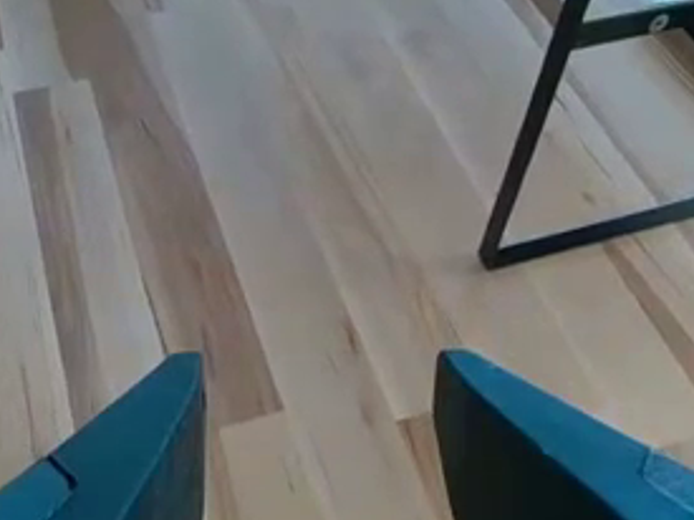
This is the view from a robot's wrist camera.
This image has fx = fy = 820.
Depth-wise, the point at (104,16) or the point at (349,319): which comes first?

point at (349,319)

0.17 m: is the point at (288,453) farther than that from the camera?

Yep.

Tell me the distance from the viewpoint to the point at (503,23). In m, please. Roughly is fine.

0.52

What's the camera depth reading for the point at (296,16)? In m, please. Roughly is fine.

0.50

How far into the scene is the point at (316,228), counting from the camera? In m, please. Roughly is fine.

0.41

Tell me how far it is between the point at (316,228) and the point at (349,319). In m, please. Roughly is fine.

0.05

